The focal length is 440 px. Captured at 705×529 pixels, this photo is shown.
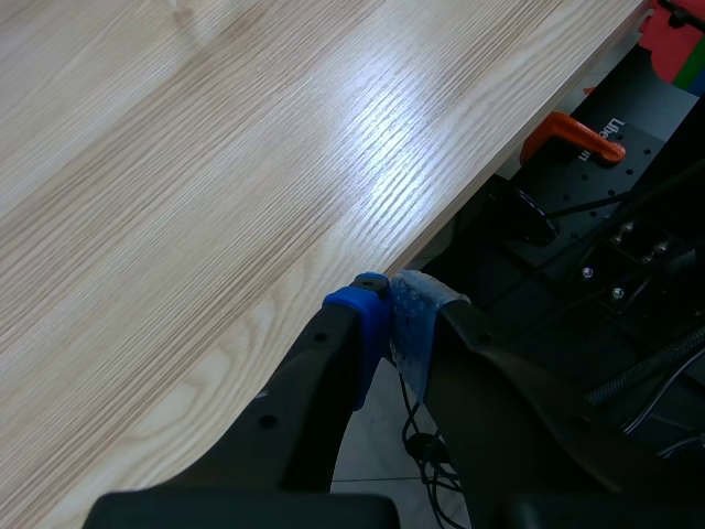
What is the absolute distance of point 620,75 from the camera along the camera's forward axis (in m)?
0.467

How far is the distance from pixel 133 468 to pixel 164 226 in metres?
0.123

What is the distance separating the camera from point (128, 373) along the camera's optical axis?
0.210m

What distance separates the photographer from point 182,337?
212 mm

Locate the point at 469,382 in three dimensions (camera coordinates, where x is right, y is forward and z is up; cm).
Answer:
(2.3, 8.6, -2.2)

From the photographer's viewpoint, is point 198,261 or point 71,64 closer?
point 198,261

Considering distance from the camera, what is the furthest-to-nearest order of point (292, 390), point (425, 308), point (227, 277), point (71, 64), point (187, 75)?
point (71, 64) → point (187, 75) → point (227, 277) → point (425, 308) → point (292, 390)

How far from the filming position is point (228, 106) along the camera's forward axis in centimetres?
26.2

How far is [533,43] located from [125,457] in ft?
0.967

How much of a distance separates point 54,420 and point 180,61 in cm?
22.9

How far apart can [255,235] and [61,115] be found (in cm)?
18.3

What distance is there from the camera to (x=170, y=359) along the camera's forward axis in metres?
0.209

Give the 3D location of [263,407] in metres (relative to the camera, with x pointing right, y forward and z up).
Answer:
(-0.015, 0.070, -0.022)

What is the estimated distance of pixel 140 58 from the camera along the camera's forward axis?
0.295 meters

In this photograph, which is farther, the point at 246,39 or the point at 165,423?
the point at 246,39

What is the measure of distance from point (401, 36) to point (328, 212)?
0.399ft

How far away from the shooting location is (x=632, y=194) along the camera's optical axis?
400 millimetres

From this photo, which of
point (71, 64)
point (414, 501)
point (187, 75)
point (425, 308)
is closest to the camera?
point (425, 308)

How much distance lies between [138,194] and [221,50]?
0.369 feet

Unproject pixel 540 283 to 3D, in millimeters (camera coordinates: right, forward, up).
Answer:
(173, 405, -10)

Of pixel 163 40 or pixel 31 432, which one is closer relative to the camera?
pixel 31 432

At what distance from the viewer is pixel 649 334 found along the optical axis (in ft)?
1.206

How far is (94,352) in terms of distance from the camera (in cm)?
21.8
